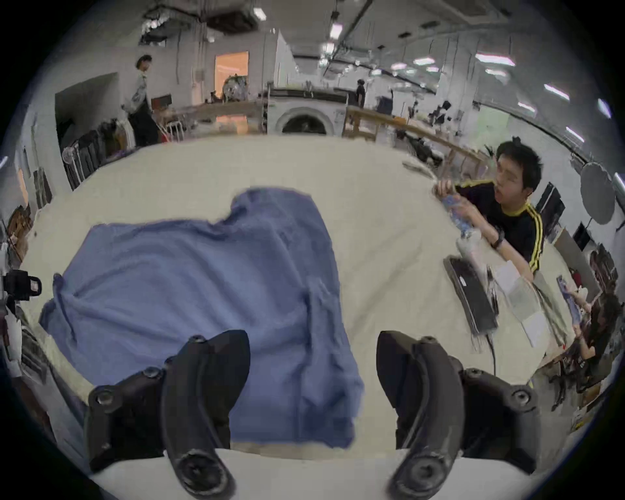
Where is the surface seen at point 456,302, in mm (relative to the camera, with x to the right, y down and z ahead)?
(244, 89, 242)

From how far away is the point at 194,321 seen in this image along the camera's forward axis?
0.190m

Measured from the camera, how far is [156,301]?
0.646ft

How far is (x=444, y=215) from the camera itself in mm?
448

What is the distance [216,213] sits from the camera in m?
0.339

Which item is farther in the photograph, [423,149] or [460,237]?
[423,149]

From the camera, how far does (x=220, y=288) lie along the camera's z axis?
0.222m

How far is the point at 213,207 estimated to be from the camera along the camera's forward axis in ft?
1.158

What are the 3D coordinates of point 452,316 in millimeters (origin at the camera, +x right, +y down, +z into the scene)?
(222, 104, 224)

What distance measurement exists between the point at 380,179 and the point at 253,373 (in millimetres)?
589

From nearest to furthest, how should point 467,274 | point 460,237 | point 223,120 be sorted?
point 467,274 < point 460,237 < point 223,120

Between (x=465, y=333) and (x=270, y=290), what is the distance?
30.3 centimetres

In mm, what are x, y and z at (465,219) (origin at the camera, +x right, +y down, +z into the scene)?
(454, -90, 420)

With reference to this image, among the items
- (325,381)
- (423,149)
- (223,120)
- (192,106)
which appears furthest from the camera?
(423,149)

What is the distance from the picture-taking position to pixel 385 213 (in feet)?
1.309

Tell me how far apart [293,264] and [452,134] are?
4.666 metres

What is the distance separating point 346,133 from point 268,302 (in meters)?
1.550

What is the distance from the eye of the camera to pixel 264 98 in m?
1.079

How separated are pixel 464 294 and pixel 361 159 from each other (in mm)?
603

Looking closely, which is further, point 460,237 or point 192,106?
point 192,106

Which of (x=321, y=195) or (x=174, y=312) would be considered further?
(x=321, y=195)

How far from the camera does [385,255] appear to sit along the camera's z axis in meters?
0.304
